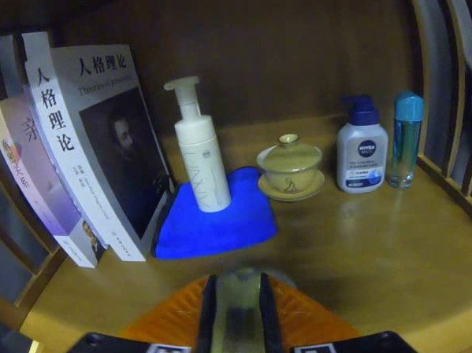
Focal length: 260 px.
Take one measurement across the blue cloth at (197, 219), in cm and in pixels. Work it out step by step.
Real span ~ 12.8 cm
Endpoints: (160, 230), (267, 200)
Span in pixels = sqrt((267 - 160)**2 + (230 - 200)**2) = 111 px
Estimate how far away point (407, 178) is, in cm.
29.5
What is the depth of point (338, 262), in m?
0.224
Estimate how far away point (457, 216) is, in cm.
22.8
